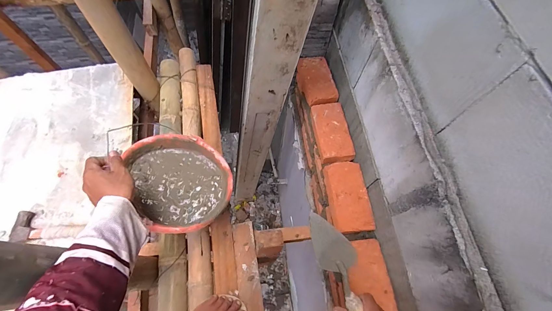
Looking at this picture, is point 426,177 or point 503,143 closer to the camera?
point 503,143

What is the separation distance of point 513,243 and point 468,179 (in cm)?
11.0

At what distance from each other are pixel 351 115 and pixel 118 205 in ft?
2.252

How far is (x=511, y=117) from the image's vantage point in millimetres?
356

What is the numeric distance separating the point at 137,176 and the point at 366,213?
60.4 cm

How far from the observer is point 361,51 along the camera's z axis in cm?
73.4

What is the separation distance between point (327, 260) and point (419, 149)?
0.283 metres

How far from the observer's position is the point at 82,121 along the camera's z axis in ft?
2.688

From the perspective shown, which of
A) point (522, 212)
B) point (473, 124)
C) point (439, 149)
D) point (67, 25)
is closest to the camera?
point (522, 212)

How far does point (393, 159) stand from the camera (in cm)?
61.7

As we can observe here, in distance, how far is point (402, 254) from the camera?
1.984 feet

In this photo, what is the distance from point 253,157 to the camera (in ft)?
4.219

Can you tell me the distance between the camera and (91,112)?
83.3cm

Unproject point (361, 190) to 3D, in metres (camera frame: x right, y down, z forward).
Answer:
(0.249, 0.102, 0.753)

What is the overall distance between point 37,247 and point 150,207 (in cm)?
24.1

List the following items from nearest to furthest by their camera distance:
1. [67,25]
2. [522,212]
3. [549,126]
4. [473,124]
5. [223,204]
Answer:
[549,126] → [522,212] → [473,124] → [223,204] → [67,25]

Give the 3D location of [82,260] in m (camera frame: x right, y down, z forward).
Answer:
(-0.257, 0.139, 0.344)

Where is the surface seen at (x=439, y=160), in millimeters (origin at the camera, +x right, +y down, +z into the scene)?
(303, 9, 479)

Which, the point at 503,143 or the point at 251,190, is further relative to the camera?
the point at 251,190

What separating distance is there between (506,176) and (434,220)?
15.0 cm

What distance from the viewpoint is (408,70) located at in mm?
572

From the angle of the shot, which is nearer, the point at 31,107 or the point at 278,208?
the point at 31,107

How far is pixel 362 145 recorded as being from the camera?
2.525ft
